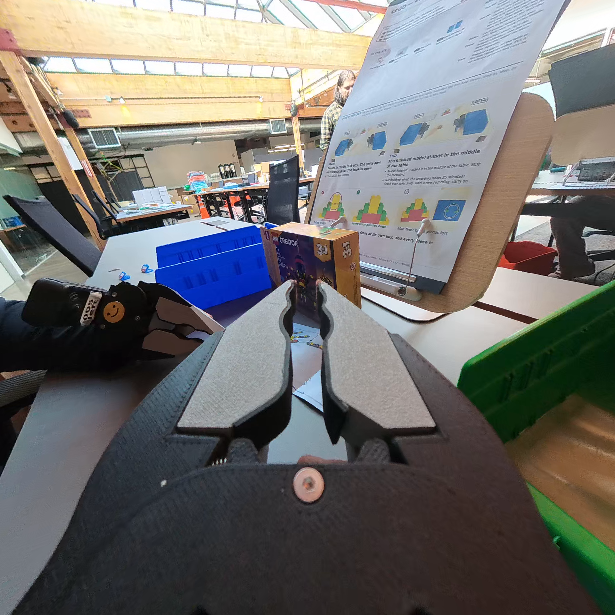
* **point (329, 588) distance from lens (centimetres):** 3.8
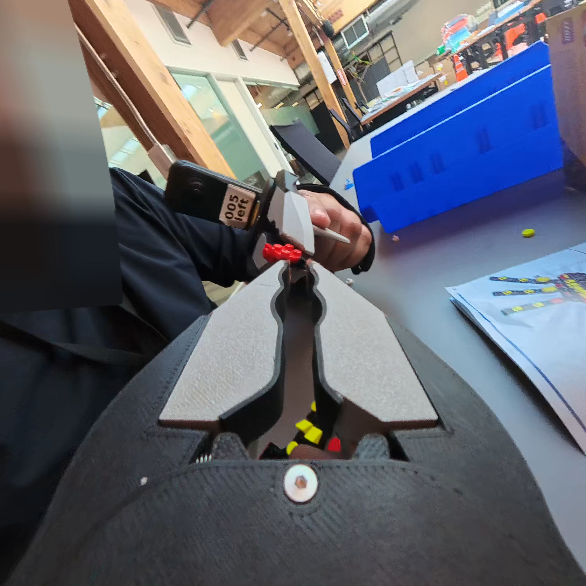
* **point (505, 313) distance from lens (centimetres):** 17.5
